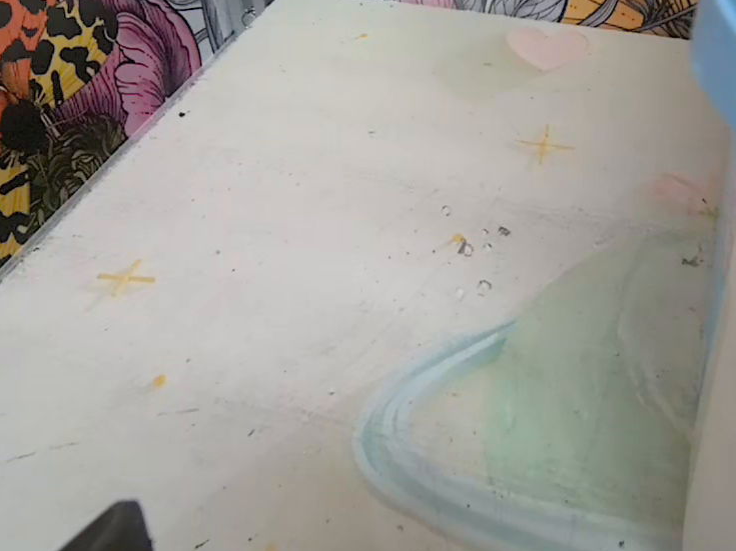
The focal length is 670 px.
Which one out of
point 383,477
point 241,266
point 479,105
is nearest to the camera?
point 383,477

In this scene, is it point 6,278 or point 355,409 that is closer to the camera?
point 355,409

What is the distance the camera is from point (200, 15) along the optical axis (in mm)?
469

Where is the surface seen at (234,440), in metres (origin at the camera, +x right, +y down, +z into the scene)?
(-0.041, 0.048, 0.244)

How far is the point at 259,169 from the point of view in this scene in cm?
33.4

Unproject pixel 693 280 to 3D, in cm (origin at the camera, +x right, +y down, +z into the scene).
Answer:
(13.0, 0.2, 25.5)

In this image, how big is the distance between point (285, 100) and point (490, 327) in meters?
0.18

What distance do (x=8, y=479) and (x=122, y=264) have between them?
3.33 inches

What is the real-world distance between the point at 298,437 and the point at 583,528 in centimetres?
9.5

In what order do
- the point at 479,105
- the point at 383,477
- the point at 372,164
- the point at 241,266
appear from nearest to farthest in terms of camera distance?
the point at 383,477 → the point at 241,266 → the point at 372,164 → the point at 479,105

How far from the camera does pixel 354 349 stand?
260 mm

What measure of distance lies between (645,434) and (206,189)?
215mm

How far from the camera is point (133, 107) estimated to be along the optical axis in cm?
43.2

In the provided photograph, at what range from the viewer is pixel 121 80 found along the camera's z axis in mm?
420

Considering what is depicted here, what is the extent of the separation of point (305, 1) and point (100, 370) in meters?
0.27

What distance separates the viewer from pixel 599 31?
0.39 meters

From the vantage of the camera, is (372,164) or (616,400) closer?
(616,400)

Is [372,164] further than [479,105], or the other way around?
[479,105]

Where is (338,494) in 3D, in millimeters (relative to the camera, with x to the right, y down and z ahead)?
(-6, 61, 226)

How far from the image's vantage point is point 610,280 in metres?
0.26

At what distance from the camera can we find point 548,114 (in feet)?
1.11

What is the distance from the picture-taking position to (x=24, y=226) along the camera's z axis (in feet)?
1.25

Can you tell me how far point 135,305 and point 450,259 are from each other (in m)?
0.12
